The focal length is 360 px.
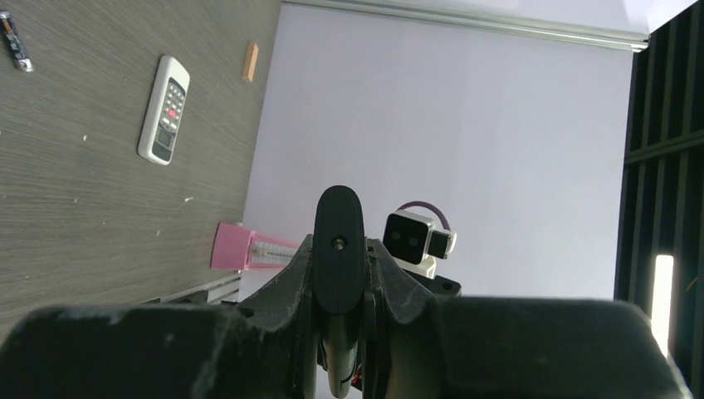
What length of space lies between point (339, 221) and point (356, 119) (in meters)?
0.833

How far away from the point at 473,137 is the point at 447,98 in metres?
0.120

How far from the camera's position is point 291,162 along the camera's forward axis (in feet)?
2.965

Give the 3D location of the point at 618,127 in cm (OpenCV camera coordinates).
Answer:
(67.2, -18.3, 89.4)

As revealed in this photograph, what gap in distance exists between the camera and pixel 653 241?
2064mm

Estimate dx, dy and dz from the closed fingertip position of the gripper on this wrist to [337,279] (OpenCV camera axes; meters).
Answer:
(-0.001, 0.003, -0.055)

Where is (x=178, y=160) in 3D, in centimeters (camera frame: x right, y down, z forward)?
(-25.4, -5.9, 52.5)

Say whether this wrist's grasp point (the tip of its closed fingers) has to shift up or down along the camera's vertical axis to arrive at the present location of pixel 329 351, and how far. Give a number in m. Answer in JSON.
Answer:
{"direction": "down", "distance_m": 0.026}

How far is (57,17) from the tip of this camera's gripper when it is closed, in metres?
0.335

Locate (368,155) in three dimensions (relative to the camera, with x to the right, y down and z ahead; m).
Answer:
(0.041, -0.111, 0.902)

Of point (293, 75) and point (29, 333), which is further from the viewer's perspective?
point (293, 75)

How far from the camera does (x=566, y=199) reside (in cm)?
88.4

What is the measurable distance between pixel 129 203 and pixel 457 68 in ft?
2.625

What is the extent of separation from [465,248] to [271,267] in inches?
18.46

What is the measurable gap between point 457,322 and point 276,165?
2.946 feet

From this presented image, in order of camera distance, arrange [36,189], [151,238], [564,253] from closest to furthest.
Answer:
1. [36,189]
2. [151,238]
3. [564,253]

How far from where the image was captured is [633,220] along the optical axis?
2.255 m

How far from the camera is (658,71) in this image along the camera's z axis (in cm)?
222.2

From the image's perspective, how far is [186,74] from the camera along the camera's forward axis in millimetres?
484

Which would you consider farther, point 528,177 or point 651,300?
point 651,300

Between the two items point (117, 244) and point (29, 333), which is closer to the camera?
point (29, 333)

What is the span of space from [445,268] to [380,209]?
0.703 ft

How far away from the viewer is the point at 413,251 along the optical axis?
0.330 metres

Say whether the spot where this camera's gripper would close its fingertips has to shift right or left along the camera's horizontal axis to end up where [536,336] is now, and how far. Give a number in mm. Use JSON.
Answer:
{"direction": "right", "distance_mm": 20}

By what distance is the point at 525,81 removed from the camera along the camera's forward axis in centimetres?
90.8

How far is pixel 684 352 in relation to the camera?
1.842 m

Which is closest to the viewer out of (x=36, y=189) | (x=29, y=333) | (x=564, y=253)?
(x=29, y=333)
